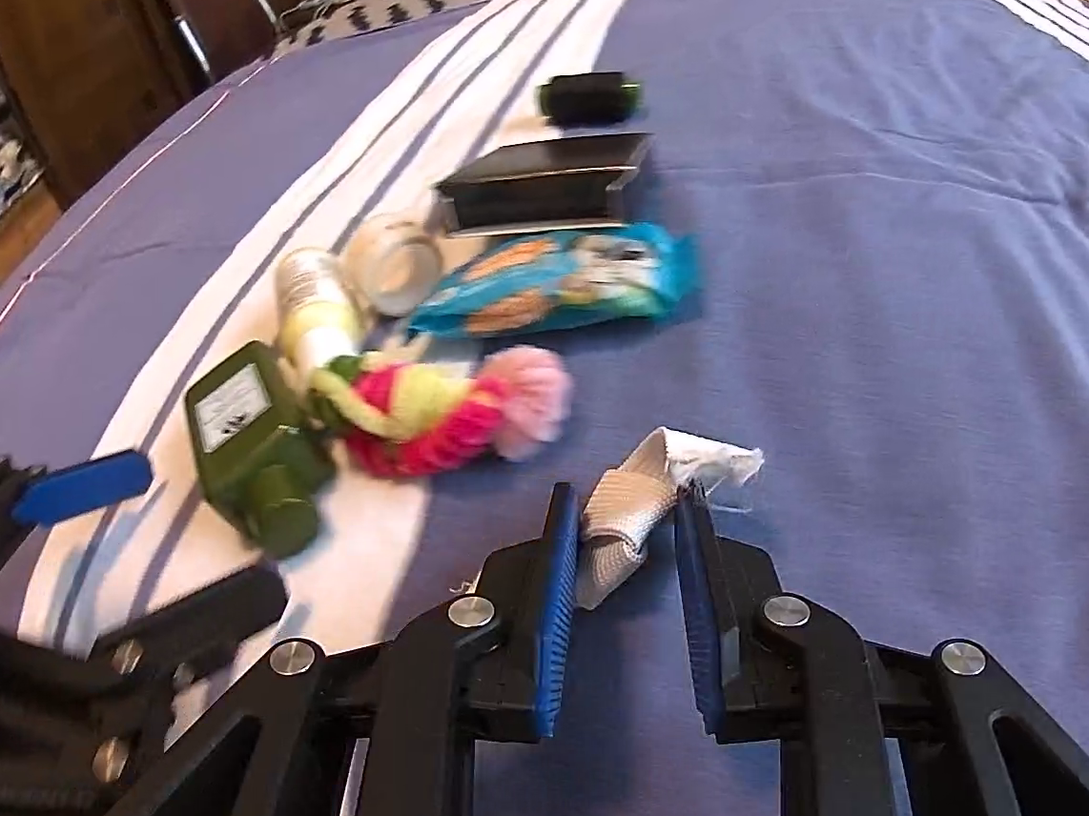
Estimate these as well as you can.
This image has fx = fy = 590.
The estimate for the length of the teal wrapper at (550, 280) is 8.6 centimeters.
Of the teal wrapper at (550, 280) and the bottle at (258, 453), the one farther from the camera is the teal wrapper.
